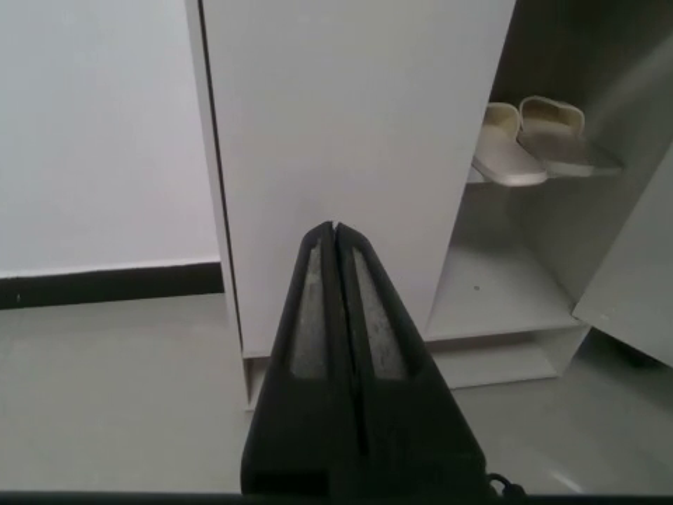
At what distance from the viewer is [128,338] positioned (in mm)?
827

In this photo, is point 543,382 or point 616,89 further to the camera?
point 543,382

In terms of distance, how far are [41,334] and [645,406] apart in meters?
1.088

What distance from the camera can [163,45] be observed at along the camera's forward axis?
0.642 m

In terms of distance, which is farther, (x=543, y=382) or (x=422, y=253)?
(x=543, y=382)

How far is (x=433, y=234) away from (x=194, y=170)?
1.417 feet

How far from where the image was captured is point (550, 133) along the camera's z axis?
2.216 feet

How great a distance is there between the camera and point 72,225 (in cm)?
78.3

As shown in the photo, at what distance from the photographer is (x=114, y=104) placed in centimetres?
67.6

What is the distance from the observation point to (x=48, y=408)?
0.719 meters

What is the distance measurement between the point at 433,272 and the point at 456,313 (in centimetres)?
17.1

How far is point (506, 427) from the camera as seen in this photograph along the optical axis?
76.5 centimetres

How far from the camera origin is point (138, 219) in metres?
0.803

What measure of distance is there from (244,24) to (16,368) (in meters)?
0.751

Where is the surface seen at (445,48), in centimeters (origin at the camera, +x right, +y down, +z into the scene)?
(9.5, -18.1, 41.8)

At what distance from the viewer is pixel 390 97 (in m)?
0.435

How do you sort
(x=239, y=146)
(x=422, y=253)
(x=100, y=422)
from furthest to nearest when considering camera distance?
(x=100, y=422) → (x=422, y=253) → (x=239, y=146)

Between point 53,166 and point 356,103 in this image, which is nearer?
point 356,103

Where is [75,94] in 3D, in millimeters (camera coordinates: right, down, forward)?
(-392, -237, 656)

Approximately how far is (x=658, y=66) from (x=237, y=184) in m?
0.532

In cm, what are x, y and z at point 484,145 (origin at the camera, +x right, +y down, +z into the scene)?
(19.8, -14.5, 64.2)

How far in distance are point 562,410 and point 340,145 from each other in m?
0.630

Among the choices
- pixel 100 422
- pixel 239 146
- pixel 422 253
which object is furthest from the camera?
pixel 100 422
